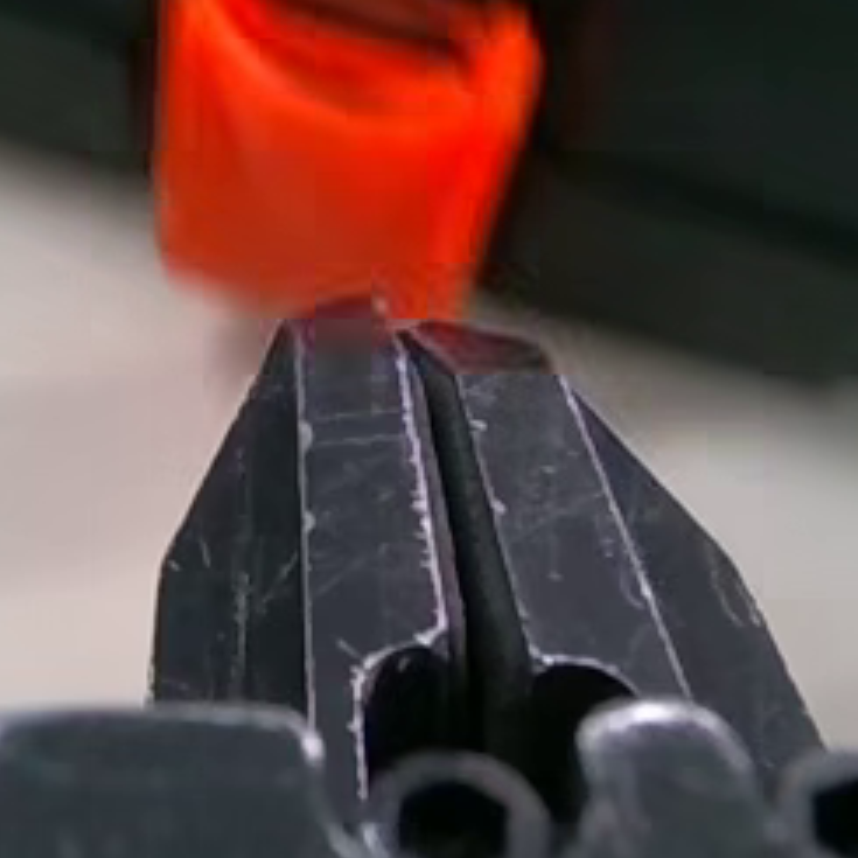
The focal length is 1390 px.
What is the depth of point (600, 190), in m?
0.127
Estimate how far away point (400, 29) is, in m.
0.114
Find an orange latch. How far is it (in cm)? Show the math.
Pixel: (341, 99)
Edges: (159, 83), (502, 185)
Apparent size = √((502 - 159)² + (185 - 83)²) = 358 px
Real size ≈ 3.1 cm
Depth = focal length · real size / apparent size = 1390 · 3.1 / 358 = 12.0 cm
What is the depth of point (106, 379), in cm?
14.2
